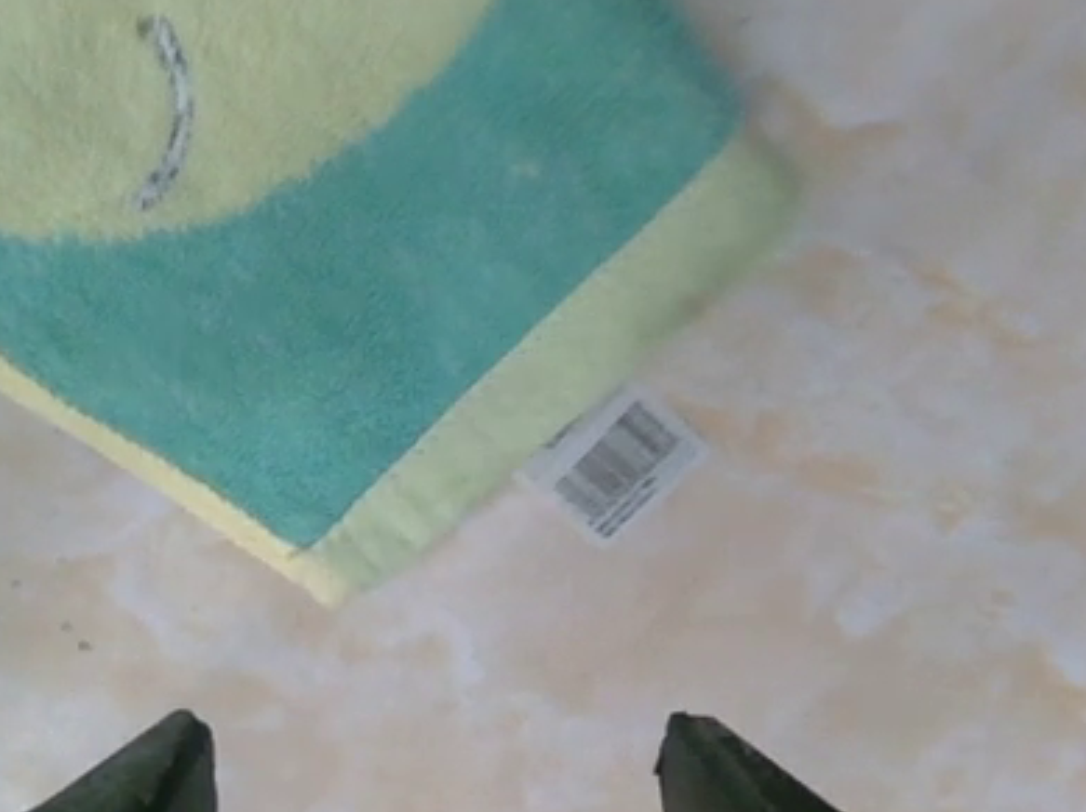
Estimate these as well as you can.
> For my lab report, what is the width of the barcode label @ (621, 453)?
2.7 centimeters
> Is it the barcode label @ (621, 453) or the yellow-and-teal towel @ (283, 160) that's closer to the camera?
the yellow-and-teal towel
